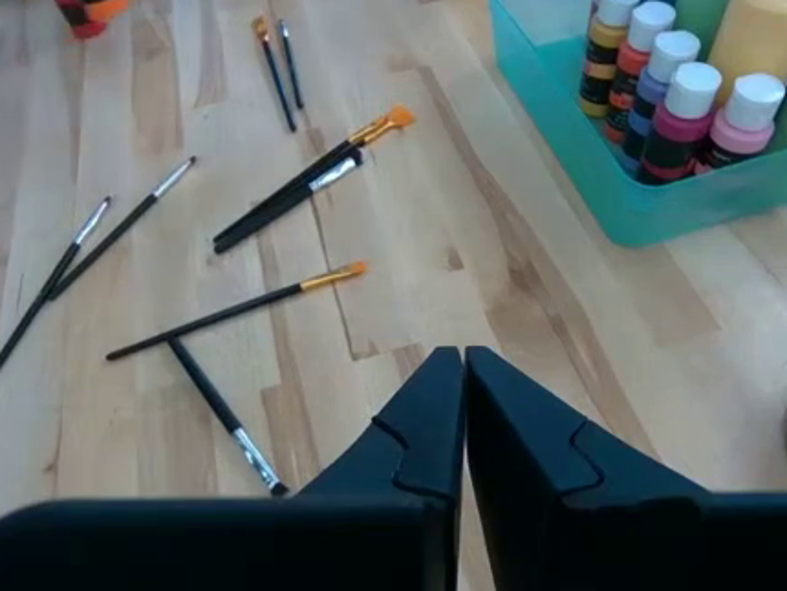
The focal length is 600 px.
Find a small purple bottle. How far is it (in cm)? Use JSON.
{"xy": [674, 44], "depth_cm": 35.9}
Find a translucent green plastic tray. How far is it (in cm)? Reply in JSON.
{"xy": [646, 214], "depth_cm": 36.2}
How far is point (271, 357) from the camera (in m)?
0.363
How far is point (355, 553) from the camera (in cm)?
3.4
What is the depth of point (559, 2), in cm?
50.0
